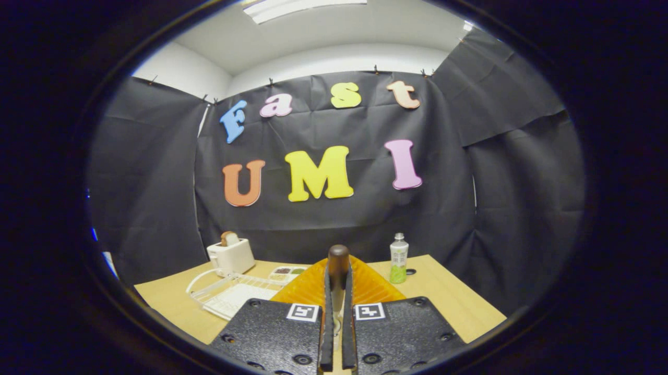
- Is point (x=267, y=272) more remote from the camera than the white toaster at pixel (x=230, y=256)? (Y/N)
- Y
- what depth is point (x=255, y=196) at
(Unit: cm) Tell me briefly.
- Close to 88.6 cm.
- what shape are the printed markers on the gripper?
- roughly square
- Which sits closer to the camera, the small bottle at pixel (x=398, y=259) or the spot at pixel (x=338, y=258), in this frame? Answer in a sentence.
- The closer one is the spot at pixel (x=338, y=258).
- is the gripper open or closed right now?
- it looks mostly closed, with its fingers close together around a dark brown handle.
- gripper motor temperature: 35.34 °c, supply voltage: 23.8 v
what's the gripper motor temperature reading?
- the gripper motor is at 35.34 °c.
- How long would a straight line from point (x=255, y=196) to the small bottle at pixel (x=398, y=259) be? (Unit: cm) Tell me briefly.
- ~81.7 cm
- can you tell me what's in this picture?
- a fisheye view of a wooden table with a toaster, a wire rack and a bottle on it, a black gripper in front, and colorful letters spelling "fast umi" on a black curtain behind.
